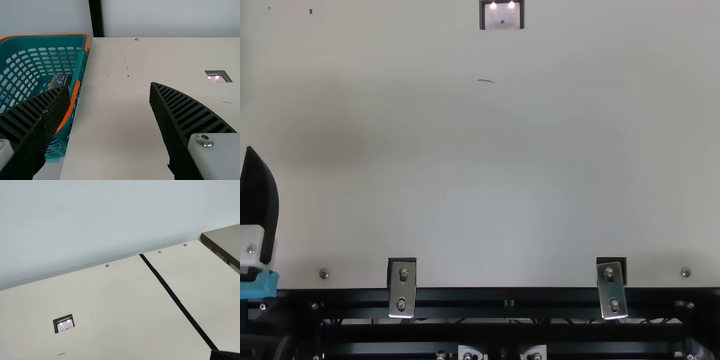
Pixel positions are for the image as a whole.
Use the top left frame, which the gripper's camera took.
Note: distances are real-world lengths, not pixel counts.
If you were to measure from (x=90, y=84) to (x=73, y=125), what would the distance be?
0.404ft

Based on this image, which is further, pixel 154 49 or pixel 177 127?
pixel 154 49

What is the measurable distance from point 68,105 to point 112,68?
32.8 centimetres

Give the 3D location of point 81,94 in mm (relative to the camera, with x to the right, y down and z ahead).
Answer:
(-98, 17, 377)

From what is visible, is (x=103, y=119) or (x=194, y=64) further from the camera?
(x=194, y=64)

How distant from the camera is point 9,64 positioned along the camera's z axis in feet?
1.478

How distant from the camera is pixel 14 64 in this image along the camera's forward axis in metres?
0.473

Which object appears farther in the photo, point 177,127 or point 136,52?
point 136,52

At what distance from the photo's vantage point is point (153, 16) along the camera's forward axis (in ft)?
1.848

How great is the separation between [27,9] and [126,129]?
576mm

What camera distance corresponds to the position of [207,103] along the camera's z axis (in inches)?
14.08

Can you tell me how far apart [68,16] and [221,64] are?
570mm

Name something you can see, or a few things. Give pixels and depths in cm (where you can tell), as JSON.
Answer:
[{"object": "can", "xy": [59, 80], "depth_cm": 53.3}, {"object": "basket", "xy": [81, 45]}]

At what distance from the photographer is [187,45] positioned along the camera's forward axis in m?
0.538

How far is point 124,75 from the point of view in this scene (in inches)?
16.78

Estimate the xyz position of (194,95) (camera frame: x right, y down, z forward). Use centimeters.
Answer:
(19.4, 2.2, 37.6)

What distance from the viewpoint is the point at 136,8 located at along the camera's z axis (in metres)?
0.540

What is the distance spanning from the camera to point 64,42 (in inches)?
20.38
